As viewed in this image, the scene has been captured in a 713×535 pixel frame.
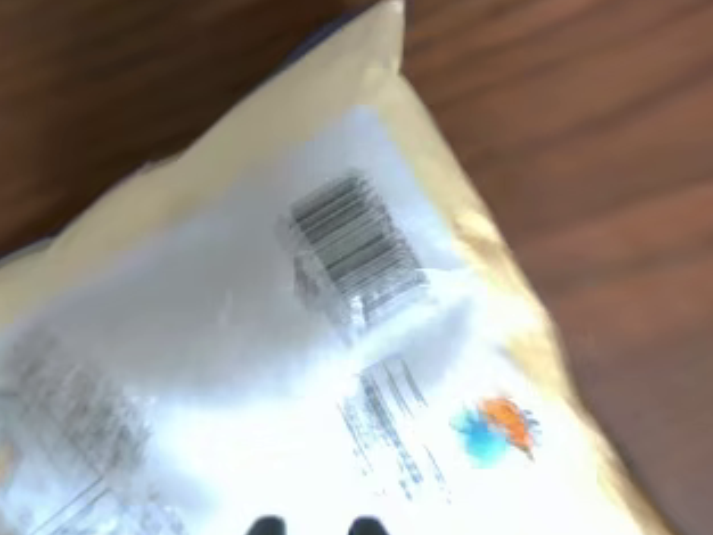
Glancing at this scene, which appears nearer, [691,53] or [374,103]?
[374,103]

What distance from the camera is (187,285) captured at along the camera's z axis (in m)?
0.126

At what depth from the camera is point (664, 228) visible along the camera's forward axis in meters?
0.174

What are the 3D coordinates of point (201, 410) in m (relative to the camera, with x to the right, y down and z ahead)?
(-0.026, 0.024, 0.124)

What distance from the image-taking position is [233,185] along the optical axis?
131mm

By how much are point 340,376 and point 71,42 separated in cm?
9.8

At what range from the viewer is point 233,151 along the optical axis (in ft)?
0.437

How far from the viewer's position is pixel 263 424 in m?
0.125

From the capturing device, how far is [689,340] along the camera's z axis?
0.174 metres

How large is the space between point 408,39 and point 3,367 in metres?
0.109

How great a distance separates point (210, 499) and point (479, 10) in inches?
4.73

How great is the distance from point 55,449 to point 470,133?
109mm

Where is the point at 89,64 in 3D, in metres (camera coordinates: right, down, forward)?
(-0.059, -0.045, 0.162)

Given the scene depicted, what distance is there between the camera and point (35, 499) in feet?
0.398

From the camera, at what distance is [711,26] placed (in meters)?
0.176

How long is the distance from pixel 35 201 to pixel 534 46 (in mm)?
117

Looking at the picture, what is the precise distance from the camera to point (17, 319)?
12.4cm

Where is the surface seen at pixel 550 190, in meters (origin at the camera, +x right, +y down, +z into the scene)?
(0.043, -0.017, 0.171)

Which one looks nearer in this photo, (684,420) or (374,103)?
(374,103)

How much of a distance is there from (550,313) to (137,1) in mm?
116
